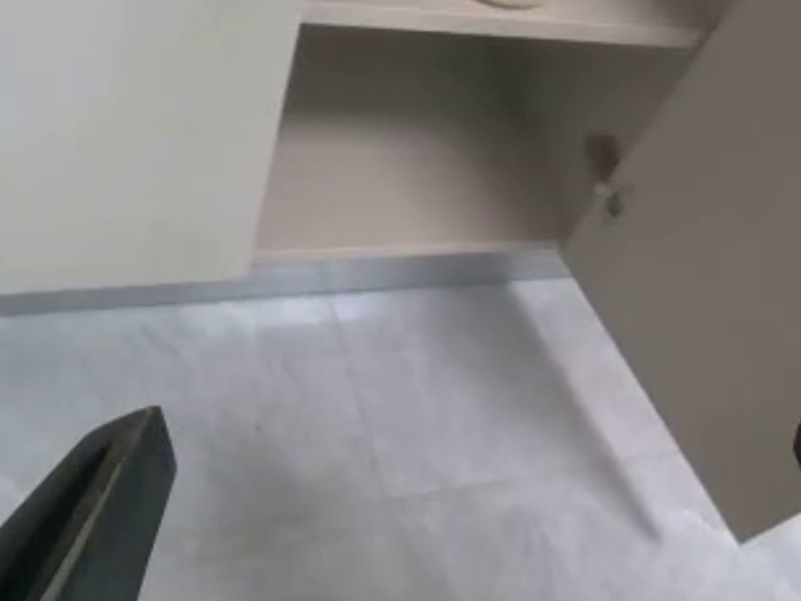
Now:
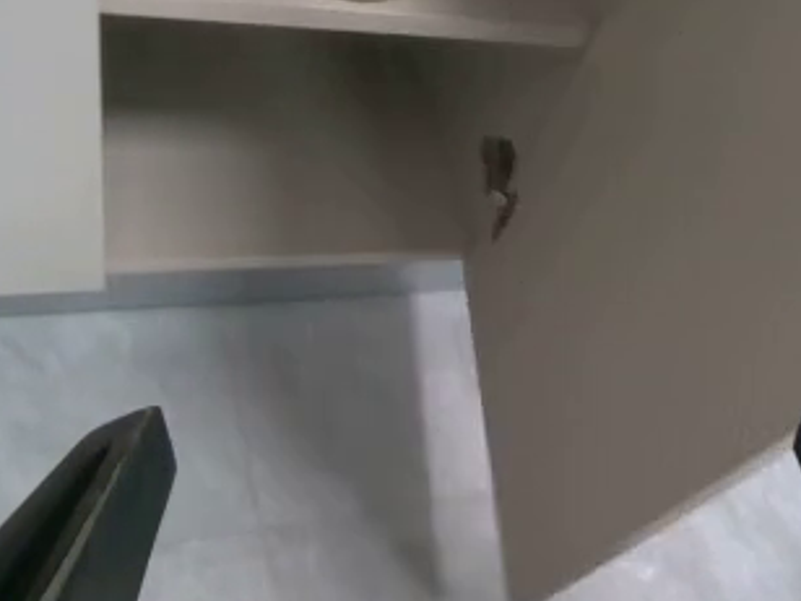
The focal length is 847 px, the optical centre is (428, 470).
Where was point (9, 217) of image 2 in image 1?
[182, 210]
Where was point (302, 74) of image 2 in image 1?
[410, 77]
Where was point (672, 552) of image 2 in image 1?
hidden
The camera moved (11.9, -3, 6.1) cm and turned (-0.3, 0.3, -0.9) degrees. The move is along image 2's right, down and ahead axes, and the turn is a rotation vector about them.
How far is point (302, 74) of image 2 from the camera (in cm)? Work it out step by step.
Same point in image 1: (410, 77)
Lens distortion: small
Without the rotation = (410, 77) rotated by (0.3, -0.3, 0.9) degrees = (412, 71)
Shift in x = 412 - 302 = 110 px
Pixels from centre = 412 - 428 = -16 px
Depth = (focal length × move right - pixels from centre × move ahead) / shift = (847 × 11.9 - (-16) × 6.1) / 110 = (10079.3 - (-97.6)) / 110 = 10176.9 / 110 = 92.5 cm
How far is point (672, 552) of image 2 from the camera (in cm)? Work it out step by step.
Same point in image 1: hidden, so can't triangulate
Estimated depth ≈ 100.7 cm
